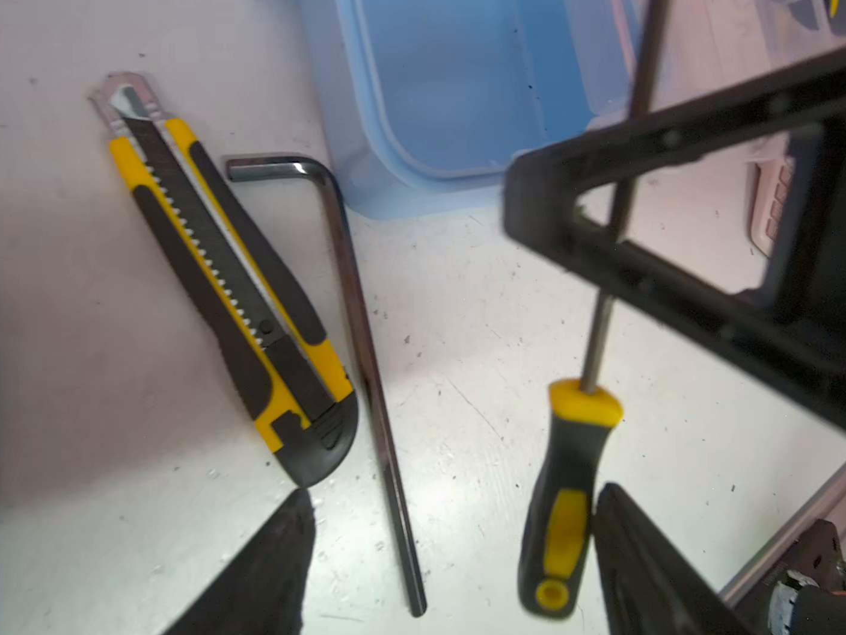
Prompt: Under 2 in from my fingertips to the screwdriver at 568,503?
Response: Yes

